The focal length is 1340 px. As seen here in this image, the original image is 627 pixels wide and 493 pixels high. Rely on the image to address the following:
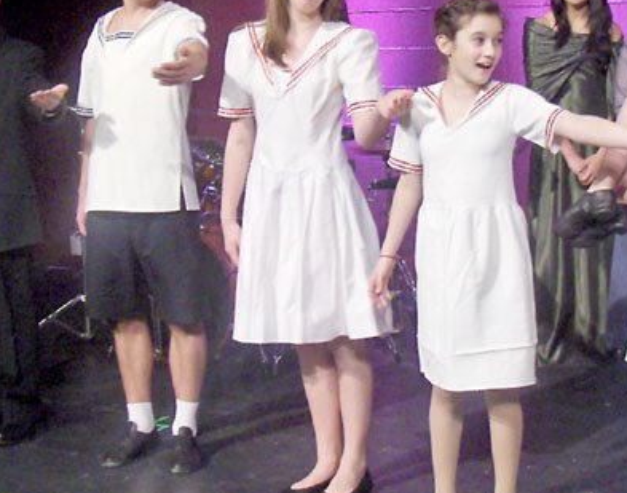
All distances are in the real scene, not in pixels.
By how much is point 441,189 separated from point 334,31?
549mm

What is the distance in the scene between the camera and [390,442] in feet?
12.6

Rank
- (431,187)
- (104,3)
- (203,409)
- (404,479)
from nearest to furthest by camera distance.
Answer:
(431,187)
(404,479)
(203,409)
(104,3)

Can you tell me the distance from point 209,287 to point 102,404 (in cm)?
76

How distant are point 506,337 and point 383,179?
104 inches

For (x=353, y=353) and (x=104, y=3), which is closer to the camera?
(x=353, y=353)

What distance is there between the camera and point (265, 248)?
10.8ft

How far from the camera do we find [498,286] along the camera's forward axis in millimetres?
2878

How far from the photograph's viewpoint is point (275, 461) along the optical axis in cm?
370

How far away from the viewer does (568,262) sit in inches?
182

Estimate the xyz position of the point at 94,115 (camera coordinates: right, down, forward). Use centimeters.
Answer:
(-59, -35, 363)

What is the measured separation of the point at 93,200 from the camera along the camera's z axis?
3.62 m

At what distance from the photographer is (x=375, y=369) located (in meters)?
4.78

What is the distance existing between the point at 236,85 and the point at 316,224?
41 centimetres

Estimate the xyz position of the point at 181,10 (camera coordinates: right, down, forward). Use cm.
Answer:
(-35, -63, 356)

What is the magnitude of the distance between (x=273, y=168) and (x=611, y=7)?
102 inches

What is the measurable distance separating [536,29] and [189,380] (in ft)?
5.64

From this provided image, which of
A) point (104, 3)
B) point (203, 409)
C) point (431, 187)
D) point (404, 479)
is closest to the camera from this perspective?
point (431, 187)

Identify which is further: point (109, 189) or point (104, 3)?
point (104, 3)

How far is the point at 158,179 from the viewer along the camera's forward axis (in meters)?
3.55

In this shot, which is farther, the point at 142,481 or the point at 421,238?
the point at 142,481

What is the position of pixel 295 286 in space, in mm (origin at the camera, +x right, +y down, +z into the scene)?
(-42, 96, 3233)

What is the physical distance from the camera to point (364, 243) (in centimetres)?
327
